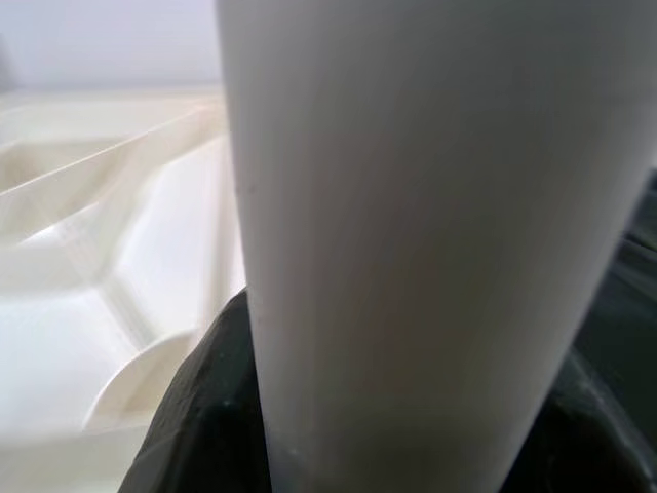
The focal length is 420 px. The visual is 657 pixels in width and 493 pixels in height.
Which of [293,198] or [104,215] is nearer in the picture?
[293,198]

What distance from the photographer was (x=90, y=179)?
27.8 cm

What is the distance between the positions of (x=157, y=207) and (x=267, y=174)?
224 millimetres

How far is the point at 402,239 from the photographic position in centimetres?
5.1

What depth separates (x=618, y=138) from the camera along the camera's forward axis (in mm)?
53

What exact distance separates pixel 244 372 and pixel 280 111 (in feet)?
0.12

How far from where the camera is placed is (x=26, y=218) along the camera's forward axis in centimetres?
24.6

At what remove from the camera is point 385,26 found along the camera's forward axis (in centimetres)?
4.3

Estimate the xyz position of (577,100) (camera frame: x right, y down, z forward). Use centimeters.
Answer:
(2.8, -1.6, 4.6)

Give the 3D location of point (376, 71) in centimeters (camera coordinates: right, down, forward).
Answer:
(0.5, -1.8, 4.5)

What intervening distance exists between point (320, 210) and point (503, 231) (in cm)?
2.3

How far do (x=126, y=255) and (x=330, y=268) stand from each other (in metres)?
0.20

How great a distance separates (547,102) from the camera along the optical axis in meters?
0.04

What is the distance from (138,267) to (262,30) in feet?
0.62

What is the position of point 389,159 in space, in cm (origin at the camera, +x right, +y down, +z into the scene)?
(0.7, -0.9, 4.8)

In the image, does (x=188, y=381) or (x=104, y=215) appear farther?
(x=104, y=215)

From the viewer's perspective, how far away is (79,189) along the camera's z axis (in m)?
0.27

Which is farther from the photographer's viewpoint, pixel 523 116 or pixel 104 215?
pixel 104 215

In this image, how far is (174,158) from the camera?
295 mm

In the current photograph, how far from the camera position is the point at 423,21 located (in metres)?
0.04
